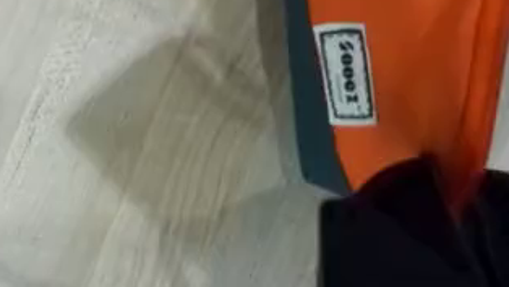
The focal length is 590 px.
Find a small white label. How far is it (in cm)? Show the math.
Location: (341, 42)
Endpoints: (338, 23), (354, 126)
Apparent size = √((354 - 338)² + (126 - 23)²) = 104 px
Actual size ≈ 3.5 cm
Depth = focal length · actual size / apparent size = 590 · 3.5 / 104 = 19.9 cm
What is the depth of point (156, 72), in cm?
24.4
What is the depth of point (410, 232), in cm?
15.3
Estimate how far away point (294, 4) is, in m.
0.247
